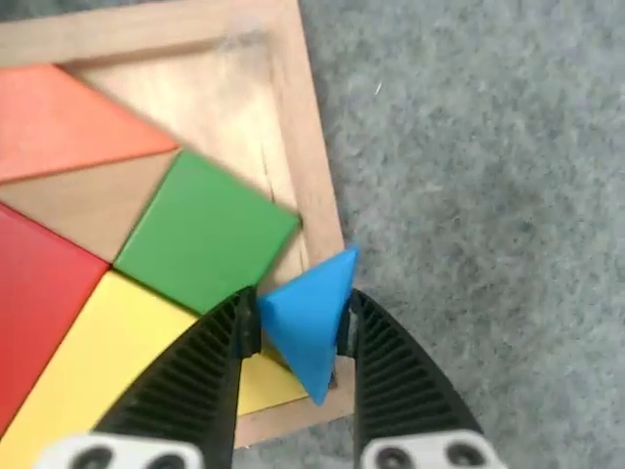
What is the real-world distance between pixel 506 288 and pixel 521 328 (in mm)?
18

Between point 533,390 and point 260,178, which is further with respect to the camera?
point 533,390

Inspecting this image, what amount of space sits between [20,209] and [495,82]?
0.163 meters

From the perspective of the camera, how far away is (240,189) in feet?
0.461

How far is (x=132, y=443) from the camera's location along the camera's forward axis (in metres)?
0.074

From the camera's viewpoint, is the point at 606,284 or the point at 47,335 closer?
the point at 47,335

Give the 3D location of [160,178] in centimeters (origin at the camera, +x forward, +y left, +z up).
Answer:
(13.7, 4.6, 1.6)

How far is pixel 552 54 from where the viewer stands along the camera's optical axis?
0.165 metres

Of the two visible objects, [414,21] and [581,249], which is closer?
[414,21]

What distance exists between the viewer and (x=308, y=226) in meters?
0.149

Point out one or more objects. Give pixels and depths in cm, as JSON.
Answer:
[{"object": "green square", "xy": [206, 231], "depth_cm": 14.0}, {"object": "light blue triangle", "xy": [309, 319], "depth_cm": 12.2}]

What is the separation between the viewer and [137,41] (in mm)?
131

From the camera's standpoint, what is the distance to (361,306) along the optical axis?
0.394 ft

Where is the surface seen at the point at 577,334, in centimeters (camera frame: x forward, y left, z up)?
(18.3, -11.1, -4.3)

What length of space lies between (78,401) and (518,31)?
194mm

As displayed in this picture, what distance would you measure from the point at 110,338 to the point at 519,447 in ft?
0.541

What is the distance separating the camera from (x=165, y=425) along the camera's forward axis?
81 millimetres

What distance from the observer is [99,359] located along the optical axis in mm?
137
